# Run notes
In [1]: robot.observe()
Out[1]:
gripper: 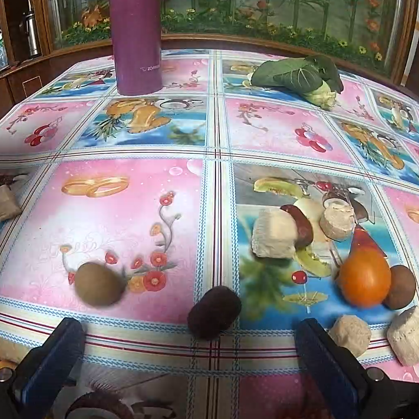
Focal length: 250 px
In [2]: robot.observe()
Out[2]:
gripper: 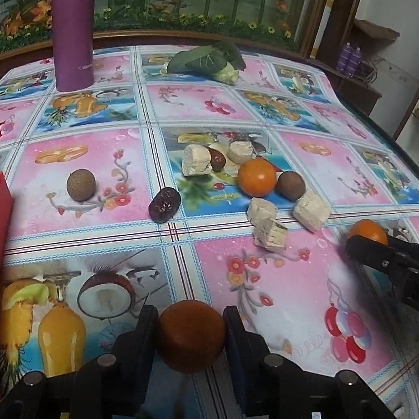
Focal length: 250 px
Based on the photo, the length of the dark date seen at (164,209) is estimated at 2.7 cm.
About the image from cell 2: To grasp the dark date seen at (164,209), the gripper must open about 1.8 cm.
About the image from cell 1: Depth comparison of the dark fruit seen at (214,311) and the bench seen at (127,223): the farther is the bench.
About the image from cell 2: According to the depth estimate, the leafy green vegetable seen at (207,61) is 34.8 cm from the camera.
